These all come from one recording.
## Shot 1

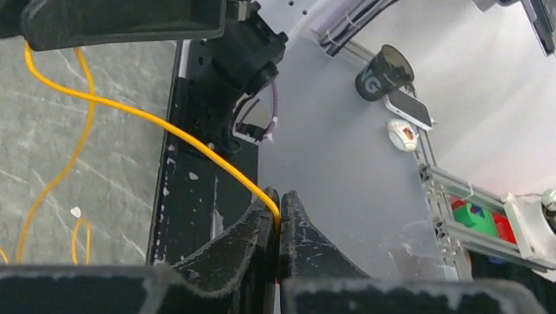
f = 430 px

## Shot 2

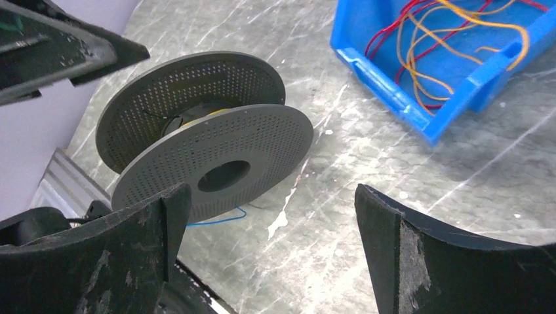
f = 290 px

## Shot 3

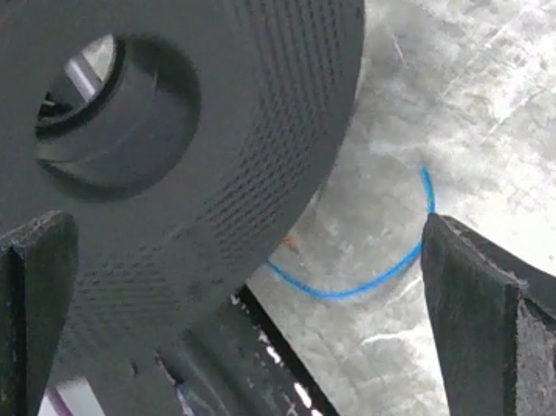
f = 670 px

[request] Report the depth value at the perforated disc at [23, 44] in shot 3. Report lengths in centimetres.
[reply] About 17.2 cm
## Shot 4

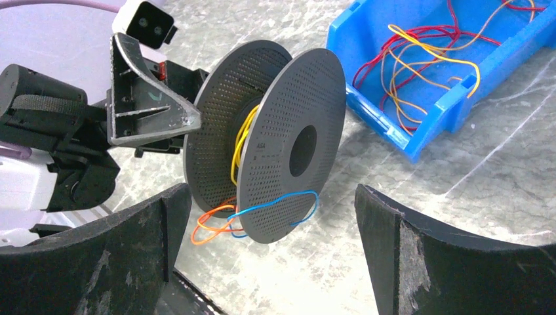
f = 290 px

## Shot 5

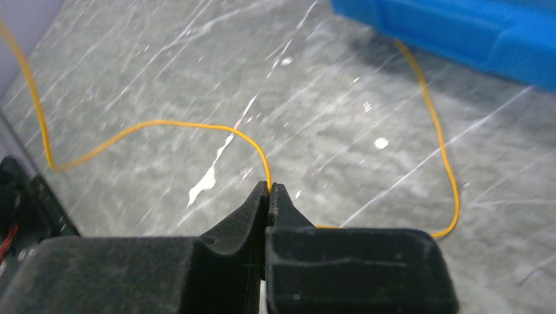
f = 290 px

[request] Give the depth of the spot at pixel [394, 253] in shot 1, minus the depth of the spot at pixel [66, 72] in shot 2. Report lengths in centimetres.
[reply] 47.5 cm
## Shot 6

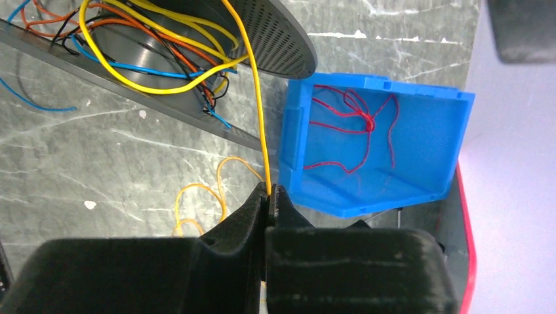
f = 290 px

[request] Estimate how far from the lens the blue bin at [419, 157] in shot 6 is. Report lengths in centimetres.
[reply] About 43.4 cm
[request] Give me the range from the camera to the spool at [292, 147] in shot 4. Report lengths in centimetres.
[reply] About 25.0 cm
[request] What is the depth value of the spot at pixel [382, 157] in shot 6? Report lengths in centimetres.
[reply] About 47.9 cm
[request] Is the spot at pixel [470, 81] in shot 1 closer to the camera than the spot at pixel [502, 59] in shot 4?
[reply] No
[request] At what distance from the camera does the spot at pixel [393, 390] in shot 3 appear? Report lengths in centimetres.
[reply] About 26.1 cm
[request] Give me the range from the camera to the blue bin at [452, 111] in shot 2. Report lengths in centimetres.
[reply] About 21.7 cm
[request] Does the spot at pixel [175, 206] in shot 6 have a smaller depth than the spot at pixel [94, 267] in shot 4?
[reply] No
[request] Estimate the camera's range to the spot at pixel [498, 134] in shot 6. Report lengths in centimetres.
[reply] About 51.8 cm
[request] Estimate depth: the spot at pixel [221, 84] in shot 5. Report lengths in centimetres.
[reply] About 27.5 cm
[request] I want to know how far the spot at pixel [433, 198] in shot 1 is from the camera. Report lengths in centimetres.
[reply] About 79.6 cm
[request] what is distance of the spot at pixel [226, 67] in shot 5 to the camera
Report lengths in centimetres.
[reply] About 28.0 cm
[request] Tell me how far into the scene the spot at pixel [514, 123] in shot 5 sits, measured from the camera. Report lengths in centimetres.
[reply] About 16.3 cm
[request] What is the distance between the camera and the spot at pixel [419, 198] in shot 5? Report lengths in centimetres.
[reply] About 17.3 cm
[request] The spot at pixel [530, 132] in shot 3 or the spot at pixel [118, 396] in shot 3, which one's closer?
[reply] The spot at pixel [530, 132] in shot 3
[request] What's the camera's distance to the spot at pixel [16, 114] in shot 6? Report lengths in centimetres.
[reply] About 24.0 cm
